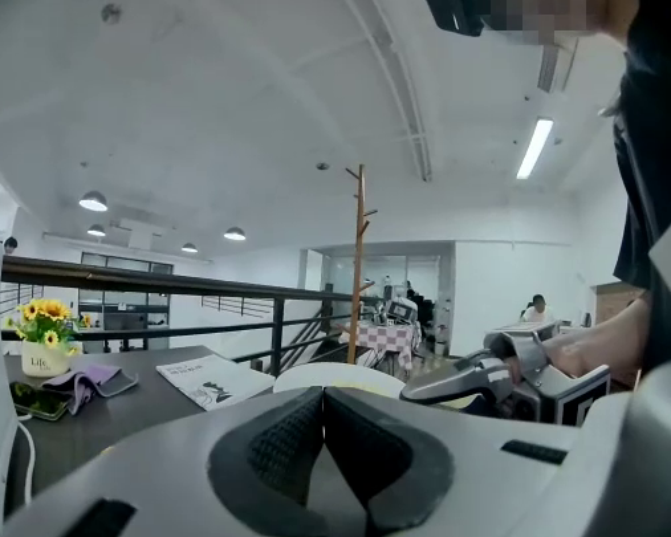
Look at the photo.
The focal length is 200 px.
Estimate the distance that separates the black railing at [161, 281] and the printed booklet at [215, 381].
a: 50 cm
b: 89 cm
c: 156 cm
a
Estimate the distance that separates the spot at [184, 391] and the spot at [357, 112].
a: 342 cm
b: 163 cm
a
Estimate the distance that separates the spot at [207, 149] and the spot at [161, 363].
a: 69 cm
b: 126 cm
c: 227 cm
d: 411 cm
d
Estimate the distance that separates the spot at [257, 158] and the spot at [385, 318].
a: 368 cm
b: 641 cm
a
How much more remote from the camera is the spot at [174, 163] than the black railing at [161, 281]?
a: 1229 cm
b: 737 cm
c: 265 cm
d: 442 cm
c
